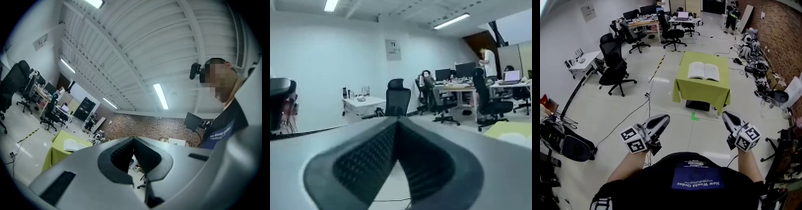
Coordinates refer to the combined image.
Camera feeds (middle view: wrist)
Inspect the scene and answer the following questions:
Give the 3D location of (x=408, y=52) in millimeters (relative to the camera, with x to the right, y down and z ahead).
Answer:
(230, -1531, 4250)

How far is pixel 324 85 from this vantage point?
10.533 ft

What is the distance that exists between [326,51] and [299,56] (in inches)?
25.31

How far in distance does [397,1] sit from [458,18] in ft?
5.722

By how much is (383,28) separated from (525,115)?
407.7 centimetres

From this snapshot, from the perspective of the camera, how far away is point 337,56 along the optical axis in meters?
3.249

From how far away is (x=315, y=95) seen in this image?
313.1 cm

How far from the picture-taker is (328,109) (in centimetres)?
336.0

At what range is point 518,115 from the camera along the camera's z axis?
287.3 cm

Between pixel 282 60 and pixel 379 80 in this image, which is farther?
pixel 379 80

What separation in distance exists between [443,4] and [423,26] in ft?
4.429

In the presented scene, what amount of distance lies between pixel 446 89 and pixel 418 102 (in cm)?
124.3

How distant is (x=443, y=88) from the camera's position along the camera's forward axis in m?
3.734

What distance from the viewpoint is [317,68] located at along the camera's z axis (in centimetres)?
305.7

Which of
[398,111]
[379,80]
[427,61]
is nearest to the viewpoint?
[398,111]

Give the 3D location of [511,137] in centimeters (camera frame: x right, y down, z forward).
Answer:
(64.3, 23.5, 81.7)

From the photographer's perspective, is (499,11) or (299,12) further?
(499,11)

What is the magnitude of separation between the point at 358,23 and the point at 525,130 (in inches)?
154.75

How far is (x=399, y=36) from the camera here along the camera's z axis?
4.000 m

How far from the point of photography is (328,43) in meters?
3.083

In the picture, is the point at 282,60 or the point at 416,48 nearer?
the point at 282,60

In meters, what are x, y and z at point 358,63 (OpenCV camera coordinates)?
(-1.081, -0.989, 3.545)

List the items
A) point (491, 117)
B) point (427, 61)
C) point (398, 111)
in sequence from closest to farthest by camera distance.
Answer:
point (398, 111) < point (491, 117) < point (427, 61)
